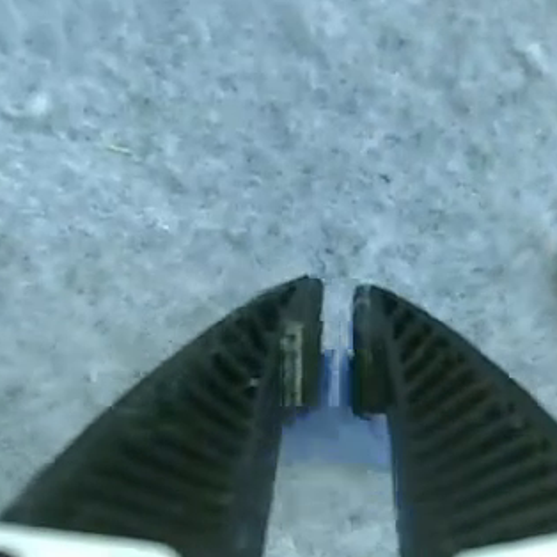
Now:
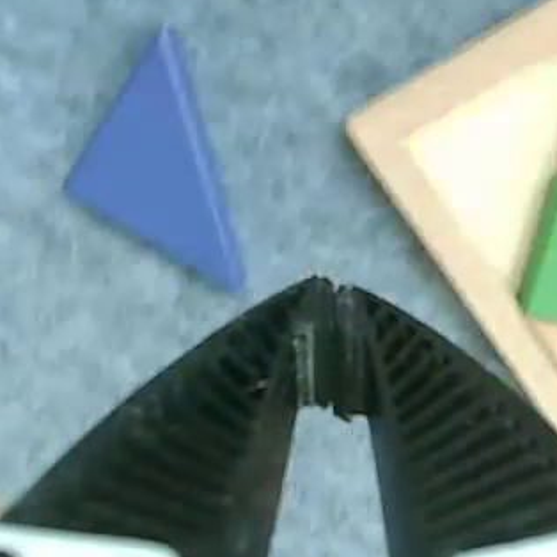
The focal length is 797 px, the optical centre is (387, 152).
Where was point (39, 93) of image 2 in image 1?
[200, 228]
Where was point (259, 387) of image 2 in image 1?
on the gripper
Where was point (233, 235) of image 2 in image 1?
hidden
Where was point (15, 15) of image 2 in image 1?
[175, 142]
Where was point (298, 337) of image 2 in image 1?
on the gripper
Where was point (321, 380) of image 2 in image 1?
on the gripper
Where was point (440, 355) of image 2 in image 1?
on the gripper
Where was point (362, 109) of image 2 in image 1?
out of view
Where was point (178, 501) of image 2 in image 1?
on the gripper
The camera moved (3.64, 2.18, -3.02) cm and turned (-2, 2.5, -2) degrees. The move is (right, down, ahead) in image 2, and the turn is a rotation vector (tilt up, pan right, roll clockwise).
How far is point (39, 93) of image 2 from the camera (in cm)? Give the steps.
Match in image 1: (200, 228)
Lens distortion: small
Without the rotation = (200, 228) rotated by (2, -2.5, 2) degrees = (161, 193)
Parallax in x = 161 − 39 = 122 px
Pixels from centre = 161 − 387 = -226 px
Depth = (focal length × move right − pixels from centre × move ahead) / parallax = (797 × 3.64 − (-226) × (-3.02)) / 122 = (2901.08 − 682.52) / 122 = 2218.56 / 122 = 18.2 cm
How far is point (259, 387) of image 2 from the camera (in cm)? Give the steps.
Match in image 1: it moves with the camera, so can't triangulate
Estimated depth ≈ 10.0 cm
